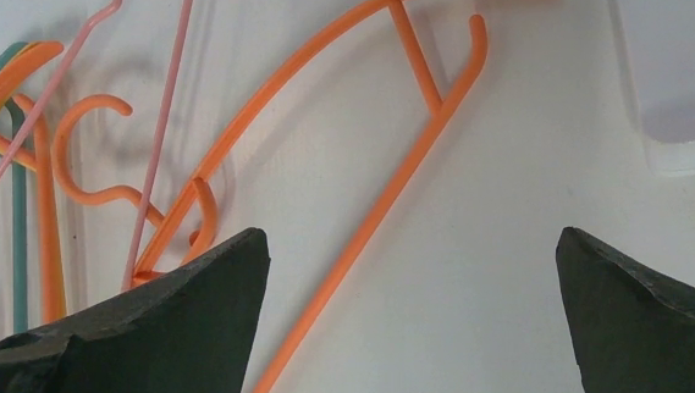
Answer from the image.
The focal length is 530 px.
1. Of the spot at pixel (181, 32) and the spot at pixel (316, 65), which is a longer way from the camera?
the spot at pixel (181, 32)
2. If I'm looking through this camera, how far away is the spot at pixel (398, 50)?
24.5 cm
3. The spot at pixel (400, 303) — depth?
23.8 cm
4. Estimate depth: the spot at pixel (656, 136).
19.3 cm
